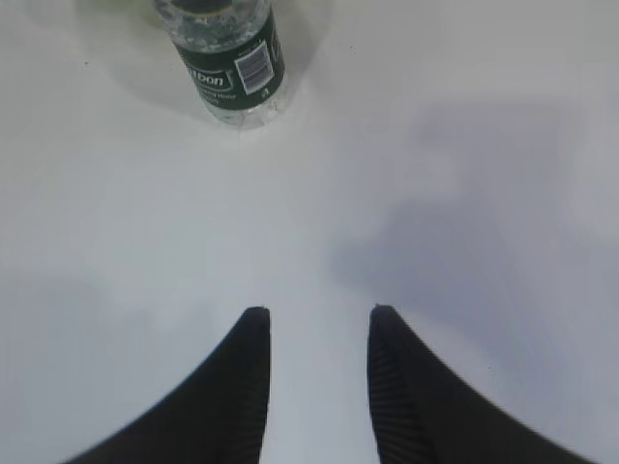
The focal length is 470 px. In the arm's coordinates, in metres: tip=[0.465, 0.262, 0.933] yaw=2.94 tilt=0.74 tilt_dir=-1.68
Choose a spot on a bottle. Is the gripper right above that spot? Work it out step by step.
Bottle: pixel (226, 41)
Going straight down, the gripper lands at: (337, 373)
Offset right in the image: about -0.052 m
Offset up in the image: about 0.157 m
Image right, in the arm's axes = (cos(yaw), sin(yaw)) = (cos(2.94), sin(2.94)) = (-0.980, 0.200)
Image up, in the arm's axes = (-sin(yaw), cos(yaw)) = (-0.200, -0.980)
Move = offset right * image right + offset up * image up = -0.052 * (-0.980, 0.200) + 0.157 * (-0.200, -0.980) = (0.020, -0.164) m
Goal = tip + move = (0.465, 0.262) + (0.020, -0.164) = (0.485, 0.098) m
Distance to move = sqrt(0.020^2 + (-0.164)^2) = 0.165 m
Lined up (within 0.02 m)? 0.165 >= 0.02, so no
